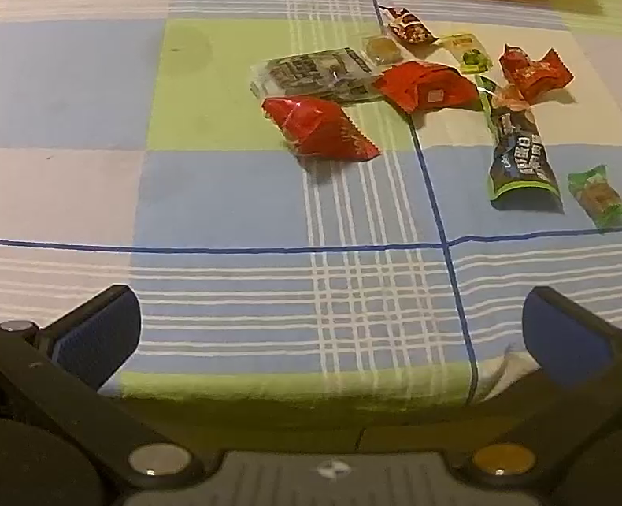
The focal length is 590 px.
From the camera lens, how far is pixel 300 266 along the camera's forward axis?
1.039ft

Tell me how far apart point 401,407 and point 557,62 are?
0.28 metres

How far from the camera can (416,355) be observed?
29.2 cm

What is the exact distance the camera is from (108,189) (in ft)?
1.10

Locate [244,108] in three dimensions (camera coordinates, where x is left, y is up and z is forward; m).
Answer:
(0.045, 0.095, 0.382)

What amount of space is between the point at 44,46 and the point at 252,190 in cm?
22.1

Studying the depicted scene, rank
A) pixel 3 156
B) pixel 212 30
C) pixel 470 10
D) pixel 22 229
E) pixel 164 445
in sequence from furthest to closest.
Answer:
pixel 470 10 > pixel 212 30 > pixel 3 156 > pixel 22 229 > pixel 164 445

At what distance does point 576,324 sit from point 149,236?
0.836 feet

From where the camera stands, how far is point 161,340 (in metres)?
0.29

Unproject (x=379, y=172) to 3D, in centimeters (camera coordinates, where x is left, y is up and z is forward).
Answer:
(-4.2, 5.0, 36.0)

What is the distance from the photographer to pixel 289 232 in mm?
330

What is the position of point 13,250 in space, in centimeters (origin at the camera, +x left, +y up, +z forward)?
(16.8, -0.4, 30.5)

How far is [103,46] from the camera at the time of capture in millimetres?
410

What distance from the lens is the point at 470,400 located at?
297 mm

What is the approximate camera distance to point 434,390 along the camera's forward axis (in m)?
0.29

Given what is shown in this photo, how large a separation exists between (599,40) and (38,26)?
48.9cm

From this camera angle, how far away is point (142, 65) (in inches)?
15.73

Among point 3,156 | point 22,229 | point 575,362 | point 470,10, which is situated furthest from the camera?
point 470,10

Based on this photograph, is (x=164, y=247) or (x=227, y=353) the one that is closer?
(x=227, y=353)

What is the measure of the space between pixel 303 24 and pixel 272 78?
0.10 metres

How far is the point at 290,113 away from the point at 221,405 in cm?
16.9

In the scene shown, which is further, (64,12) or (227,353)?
(64,12)

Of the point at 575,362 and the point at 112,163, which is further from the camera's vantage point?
the point at 112,163
